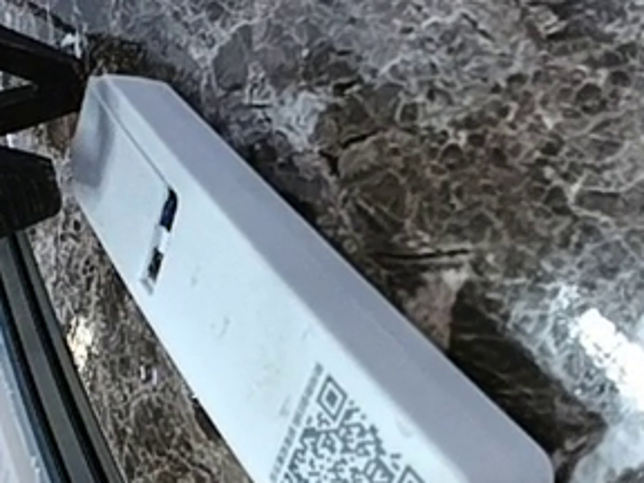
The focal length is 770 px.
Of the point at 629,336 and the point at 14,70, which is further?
the point at 14,70

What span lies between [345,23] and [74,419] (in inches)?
7.12

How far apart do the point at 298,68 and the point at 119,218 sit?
0.054m

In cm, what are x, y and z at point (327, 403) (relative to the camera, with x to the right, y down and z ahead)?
(0.1, 2.4, 11.1)

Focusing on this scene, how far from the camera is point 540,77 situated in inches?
4.29

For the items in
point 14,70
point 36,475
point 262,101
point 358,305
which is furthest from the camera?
point 36,475

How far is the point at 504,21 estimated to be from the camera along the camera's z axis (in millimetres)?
115

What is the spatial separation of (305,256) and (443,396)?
0.039 meters

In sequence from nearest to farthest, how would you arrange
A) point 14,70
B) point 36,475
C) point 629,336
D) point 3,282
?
point 629,336
point 14,70
point 36,475
point 3,282

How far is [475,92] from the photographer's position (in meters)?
0.119

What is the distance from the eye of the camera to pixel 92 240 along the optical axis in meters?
0.243

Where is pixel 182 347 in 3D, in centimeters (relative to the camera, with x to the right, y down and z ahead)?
(-2.7, 2.1, 14.8)

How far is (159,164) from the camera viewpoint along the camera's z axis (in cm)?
15.8

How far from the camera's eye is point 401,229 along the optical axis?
0.131 m

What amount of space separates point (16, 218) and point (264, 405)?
3.52 inches

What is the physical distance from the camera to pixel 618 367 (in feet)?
0.318

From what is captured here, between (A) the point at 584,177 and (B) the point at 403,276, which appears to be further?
(B) the point at 403,276

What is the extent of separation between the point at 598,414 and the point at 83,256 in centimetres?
19.1

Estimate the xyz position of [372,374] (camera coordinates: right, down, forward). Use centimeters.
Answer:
(0.7, 1.9, 10.6)

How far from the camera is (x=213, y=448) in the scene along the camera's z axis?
180 millimetres

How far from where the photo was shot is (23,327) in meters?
0.303

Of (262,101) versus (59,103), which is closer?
(262,101)

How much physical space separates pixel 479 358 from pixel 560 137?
36 millimetres
